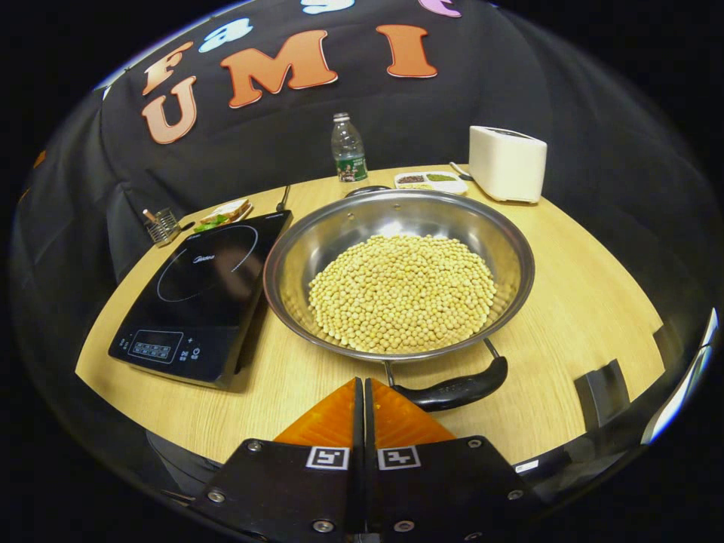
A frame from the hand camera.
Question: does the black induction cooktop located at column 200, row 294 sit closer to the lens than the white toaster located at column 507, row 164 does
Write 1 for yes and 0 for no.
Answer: 1

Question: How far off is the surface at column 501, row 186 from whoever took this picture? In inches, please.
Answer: The camera is 14.1 in from the surface at column 501, row 186.

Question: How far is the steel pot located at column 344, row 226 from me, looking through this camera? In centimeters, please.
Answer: The camera is 29.2 cm from the steel pot located at column 344, row 226.

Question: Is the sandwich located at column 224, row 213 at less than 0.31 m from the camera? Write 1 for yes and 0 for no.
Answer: 0

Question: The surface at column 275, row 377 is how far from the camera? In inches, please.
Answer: 7.4 in.

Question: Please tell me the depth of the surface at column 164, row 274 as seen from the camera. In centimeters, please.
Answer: Estimated at 28.2 cm.

